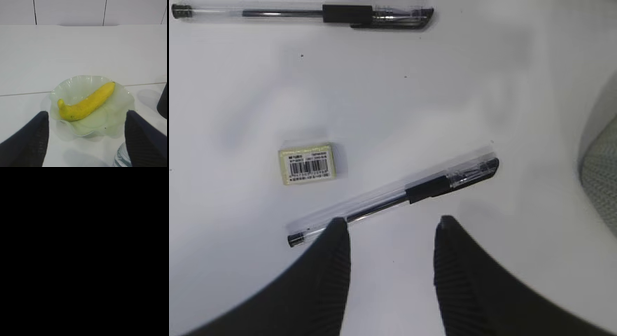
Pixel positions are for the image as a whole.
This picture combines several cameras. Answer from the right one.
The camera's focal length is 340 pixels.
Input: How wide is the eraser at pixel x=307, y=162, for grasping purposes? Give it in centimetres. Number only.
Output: 2.2
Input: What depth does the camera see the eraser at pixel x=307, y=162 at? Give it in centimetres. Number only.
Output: 21.2
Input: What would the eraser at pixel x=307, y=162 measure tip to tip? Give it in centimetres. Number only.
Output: 3.2
